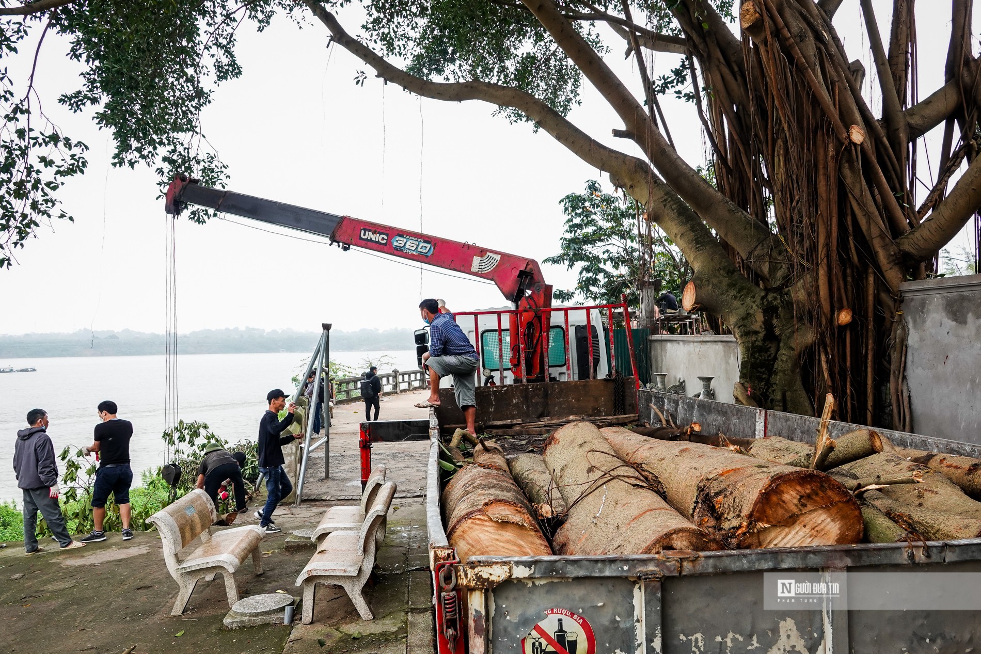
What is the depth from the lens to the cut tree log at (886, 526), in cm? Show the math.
Opposite edges: (860, 504), (904, 538)
Real size parallel to the image plane ≈ 20.5 cm
Apparent size = √((904 − 860)² + (538 − 504)²) = 56 px
Focal length ≈ 670 px
Depth = focal length × real size ÷ apparent size = 670 × 20.5 ÷ 56 = 245.3 cm
